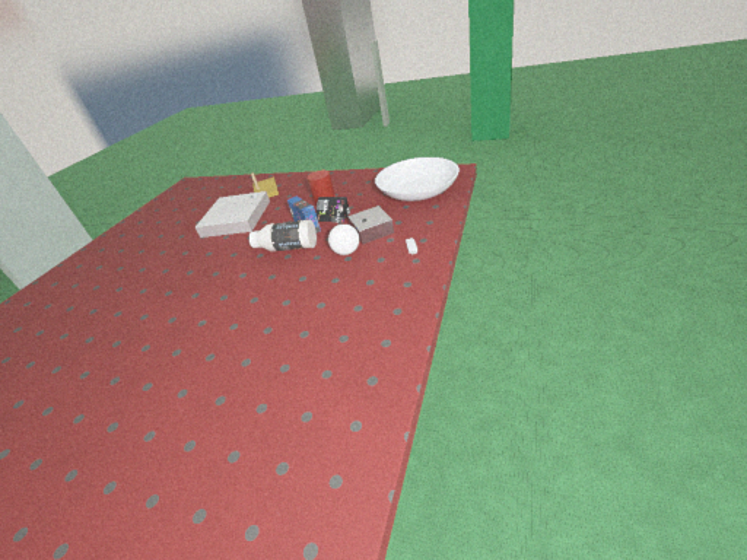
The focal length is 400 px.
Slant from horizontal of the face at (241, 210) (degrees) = 0 deg
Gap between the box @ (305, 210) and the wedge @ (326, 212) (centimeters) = 1.1 cm
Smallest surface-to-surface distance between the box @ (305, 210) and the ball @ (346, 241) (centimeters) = 7.8 cm
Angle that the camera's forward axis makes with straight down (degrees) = 53 deg
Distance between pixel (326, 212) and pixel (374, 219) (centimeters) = 13.5 cm
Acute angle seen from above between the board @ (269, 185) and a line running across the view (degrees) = 73 deg
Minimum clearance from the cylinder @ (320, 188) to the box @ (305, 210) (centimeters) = 5.4 cm
